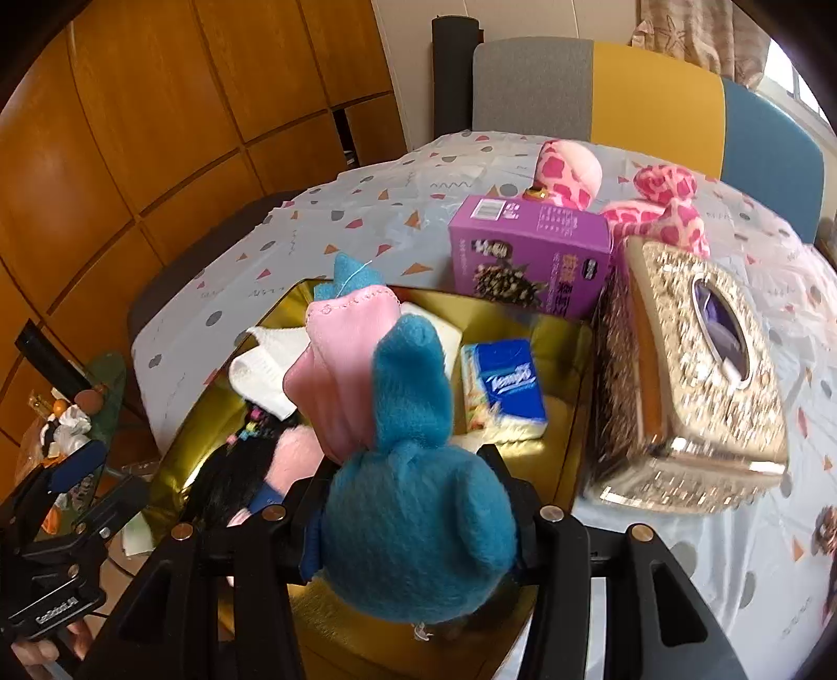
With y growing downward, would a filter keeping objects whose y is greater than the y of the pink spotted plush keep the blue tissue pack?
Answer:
yes
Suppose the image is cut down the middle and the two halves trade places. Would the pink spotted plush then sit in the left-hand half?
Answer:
yes
